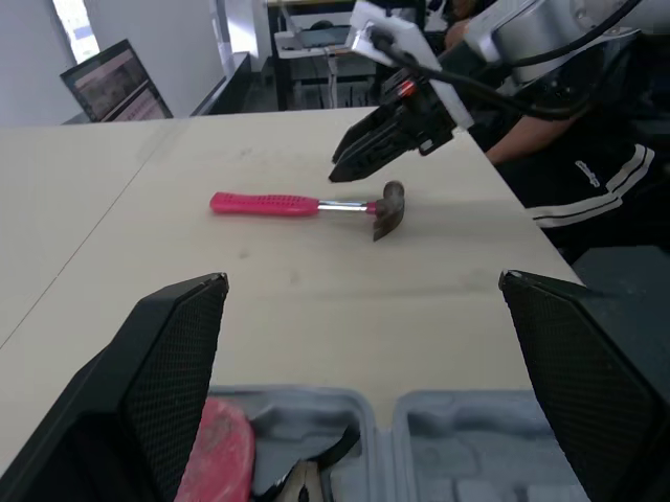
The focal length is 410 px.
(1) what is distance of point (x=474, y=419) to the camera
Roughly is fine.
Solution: 19 cm
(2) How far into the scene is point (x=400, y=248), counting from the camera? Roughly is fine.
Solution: 32 cm
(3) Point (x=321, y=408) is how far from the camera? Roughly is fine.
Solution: 20 cm
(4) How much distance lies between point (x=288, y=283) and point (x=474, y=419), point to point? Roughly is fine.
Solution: 15 cm
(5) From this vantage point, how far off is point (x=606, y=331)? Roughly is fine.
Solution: 6 cm
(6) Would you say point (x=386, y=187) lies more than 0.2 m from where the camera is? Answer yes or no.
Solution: yes
